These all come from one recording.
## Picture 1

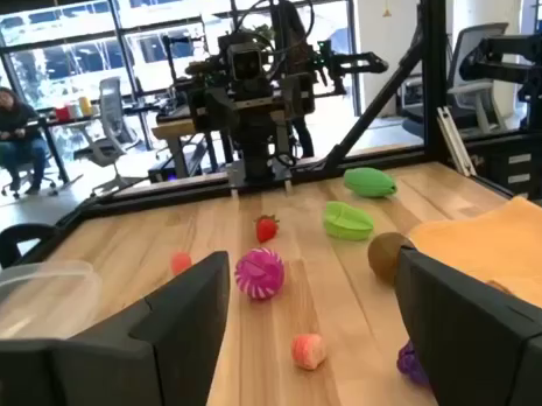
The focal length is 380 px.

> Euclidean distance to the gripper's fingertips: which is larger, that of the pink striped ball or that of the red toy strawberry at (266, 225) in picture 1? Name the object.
the red toy strawberry
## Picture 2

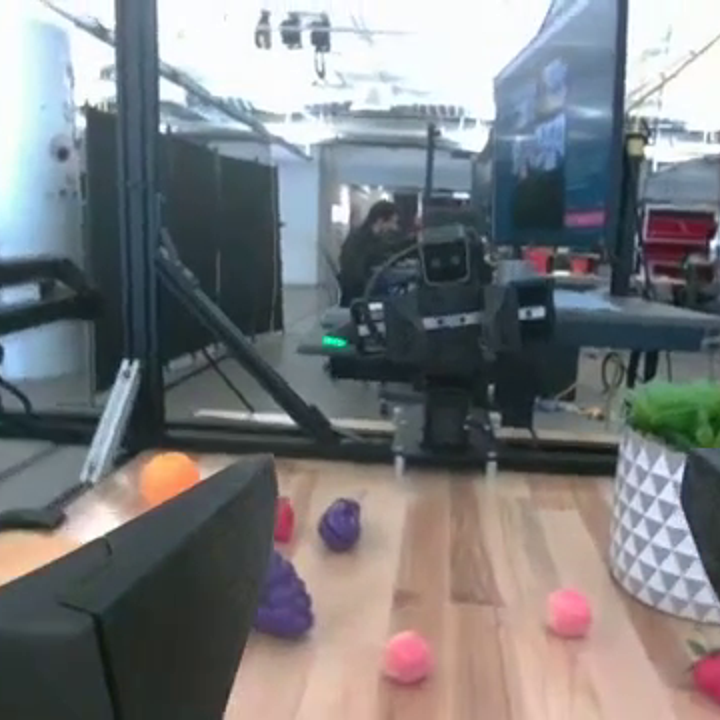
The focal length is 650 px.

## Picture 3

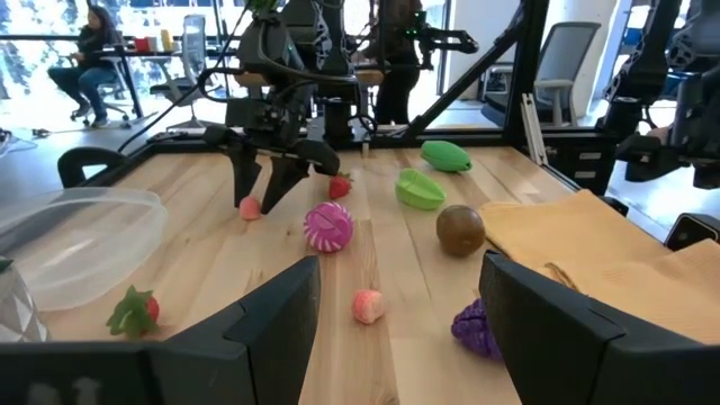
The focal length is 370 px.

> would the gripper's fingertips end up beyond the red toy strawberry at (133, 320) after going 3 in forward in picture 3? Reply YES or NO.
NO
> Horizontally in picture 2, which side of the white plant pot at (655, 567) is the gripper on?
left
